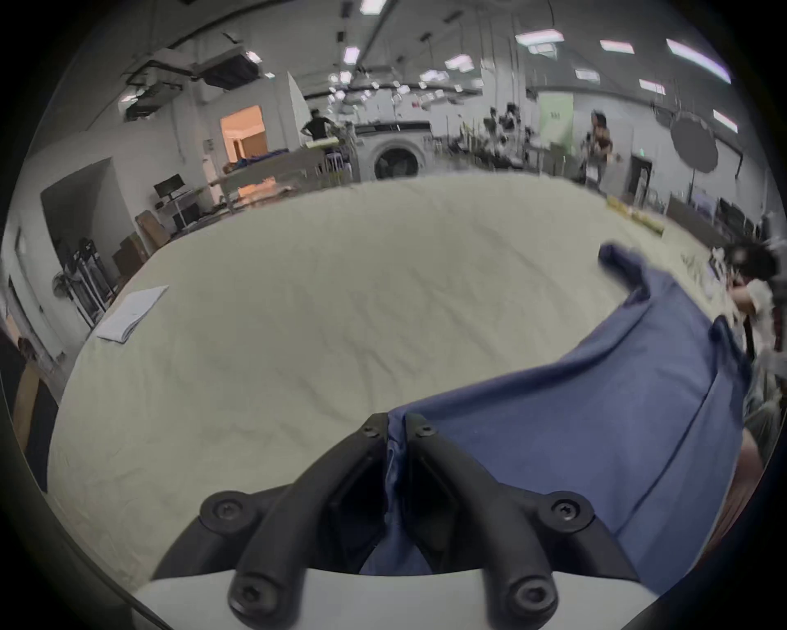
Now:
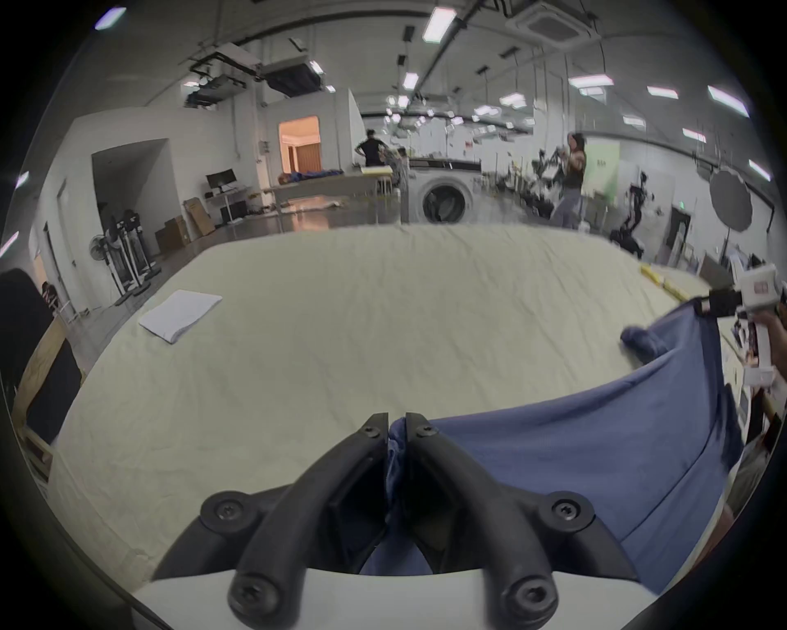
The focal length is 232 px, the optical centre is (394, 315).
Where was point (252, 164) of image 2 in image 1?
[198, 164]
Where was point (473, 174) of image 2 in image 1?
[423, 132]
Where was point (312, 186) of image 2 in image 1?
[258, 169]
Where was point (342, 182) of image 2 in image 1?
[289, 159]
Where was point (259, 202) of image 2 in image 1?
[209, 199]
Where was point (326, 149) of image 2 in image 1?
[272, 136]
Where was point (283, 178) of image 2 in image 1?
[228, 167]
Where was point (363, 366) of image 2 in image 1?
[318, 316]
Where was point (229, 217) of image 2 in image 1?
[183, 223]
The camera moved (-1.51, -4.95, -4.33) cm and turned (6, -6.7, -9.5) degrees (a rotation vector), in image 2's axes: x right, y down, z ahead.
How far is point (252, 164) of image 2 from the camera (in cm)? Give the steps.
Match in image 1: (198, 164)
Lens distortion: too large to triangulate
Depth ≈ 432.7 cm
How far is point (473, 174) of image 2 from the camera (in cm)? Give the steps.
Match in image 1: (423, 132)
Lens distortion: too large to triangulate
Depth ≈ 153.0 cm
